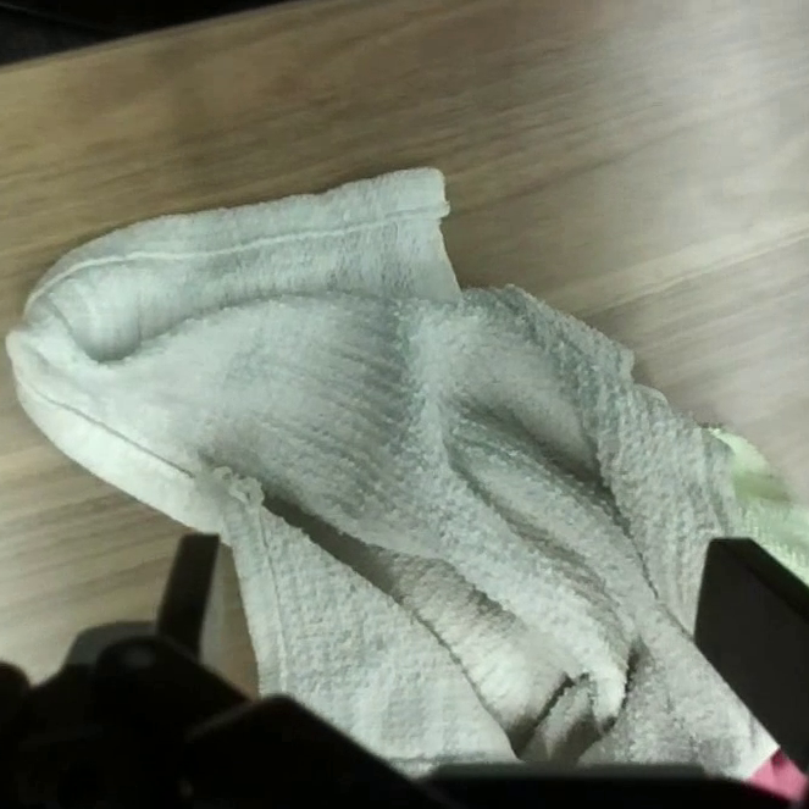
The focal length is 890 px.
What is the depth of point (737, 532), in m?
0.23
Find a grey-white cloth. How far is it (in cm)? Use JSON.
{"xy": [463, 496], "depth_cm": 23.8}
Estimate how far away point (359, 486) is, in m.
0.25
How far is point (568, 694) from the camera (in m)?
0.27
